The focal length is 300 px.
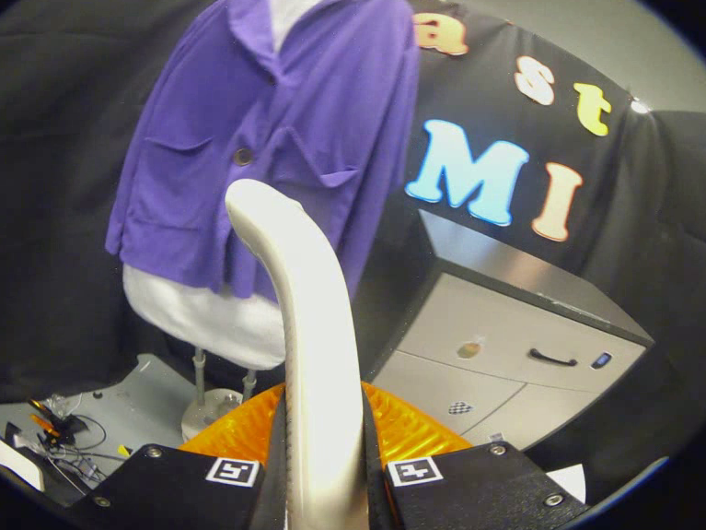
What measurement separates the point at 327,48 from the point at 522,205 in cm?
82.7

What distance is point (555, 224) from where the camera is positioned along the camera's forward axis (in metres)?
0.865

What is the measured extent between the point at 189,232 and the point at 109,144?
0.670 meters

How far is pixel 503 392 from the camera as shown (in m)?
0.397

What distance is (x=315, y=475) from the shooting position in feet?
0.245

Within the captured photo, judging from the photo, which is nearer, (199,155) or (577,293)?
(199,155)

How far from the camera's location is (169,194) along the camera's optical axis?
331mm

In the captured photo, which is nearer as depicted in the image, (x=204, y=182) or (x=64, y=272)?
(x=204, y=182)

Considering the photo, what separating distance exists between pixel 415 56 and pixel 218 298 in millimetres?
443

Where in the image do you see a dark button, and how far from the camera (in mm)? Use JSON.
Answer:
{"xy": [243, 157], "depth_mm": 301}

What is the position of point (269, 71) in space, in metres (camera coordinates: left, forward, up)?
(0.089, 0.266, 0.252)

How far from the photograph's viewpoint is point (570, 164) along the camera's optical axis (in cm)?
79.5

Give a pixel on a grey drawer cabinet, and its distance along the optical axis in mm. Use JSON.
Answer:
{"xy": [509, 328], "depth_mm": 342}

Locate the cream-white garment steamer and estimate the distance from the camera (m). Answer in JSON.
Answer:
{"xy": [302, 319], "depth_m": 0.119}

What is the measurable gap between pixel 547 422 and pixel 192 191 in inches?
31.44

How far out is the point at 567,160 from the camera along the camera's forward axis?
0.792m

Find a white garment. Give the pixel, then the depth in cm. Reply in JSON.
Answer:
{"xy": [205, 314], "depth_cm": 36.4}

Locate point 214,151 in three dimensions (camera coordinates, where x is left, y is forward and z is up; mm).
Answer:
(164, 313, 157)

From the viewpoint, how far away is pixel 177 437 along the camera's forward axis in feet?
2.724

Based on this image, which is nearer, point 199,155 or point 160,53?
point 199,155

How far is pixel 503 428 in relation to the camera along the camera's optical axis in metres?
0.448

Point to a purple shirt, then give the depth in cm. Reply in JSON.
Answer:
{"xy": [279, 125], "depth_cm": 29.4}
